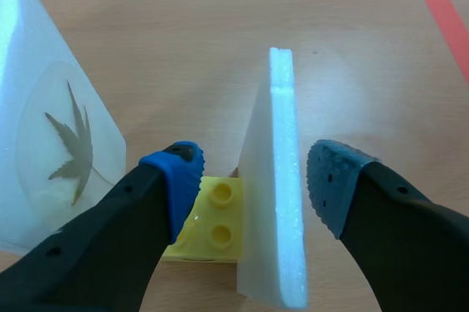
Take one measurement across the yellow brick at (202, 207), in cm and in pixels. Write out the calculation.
Physical size ≈ 3.3 cm
Edge pixels: (201, 260), (204, 176)
Size in pixels = √((204 - 201)² + (260 - 176)²) = 84 px
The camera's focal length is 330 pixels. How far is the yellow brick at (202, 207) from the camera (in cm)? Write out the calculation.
Distance = focal length × physical size / size in pixels = 330 × 3.3 / 84 = 13.0 cm
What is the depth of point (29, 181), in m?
0.07
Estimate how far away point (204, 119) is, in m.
0.16
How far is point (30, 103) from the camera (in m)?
0.07
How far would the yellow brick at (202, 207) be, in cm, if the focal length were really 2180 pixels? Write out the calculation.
Distance = focal length × physical size / size in pixels = 2180 × 3.3 / 84 = 85.6 cm
